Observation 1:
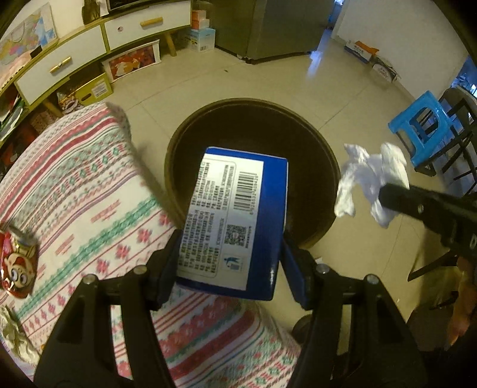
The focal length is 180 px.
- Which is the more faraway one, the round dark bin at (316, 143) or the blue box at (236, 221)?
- The round dark bin
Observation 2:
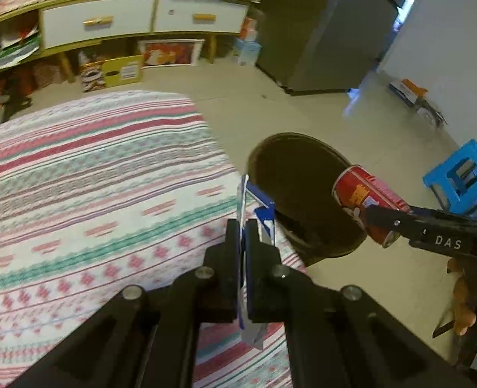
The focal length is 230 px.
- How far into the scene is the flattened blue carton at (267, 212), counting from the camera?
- 140 mm
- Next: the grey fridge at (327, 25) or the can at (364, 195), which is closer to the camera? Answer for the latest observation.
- The can
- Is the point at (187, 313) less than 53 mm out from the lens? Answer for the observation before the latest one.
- No
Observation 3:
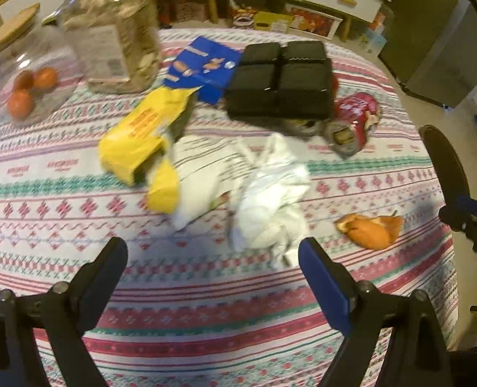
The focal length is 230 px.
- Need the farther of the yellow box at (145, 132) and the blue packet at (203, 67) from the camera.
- The blue packet
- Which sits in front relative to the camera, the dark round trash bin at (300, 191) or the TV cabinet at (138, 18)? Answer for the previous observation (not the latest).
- The dark round trash bin
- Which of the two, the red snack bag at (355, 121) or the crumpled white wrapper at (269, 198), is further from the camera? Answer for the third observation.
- The red snack bag
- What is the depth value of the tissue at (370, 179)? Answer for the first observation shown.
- 113 mm
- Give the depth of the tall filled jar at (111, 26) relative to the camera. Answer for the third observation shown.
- 132 mm
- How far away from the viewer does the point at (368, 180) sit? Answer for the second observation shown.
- 207 mm
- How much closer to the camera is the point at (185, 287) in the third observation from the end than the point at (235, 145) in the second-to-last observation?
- 708 mm
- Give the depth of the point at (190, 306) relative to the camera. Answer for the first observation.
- 136 mm
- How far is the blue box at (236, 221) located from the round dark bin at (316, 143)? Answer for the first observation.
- 246 mm
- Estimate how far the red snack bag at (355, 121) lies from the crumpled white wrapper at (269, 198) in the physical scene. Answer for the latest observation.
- 136 mm
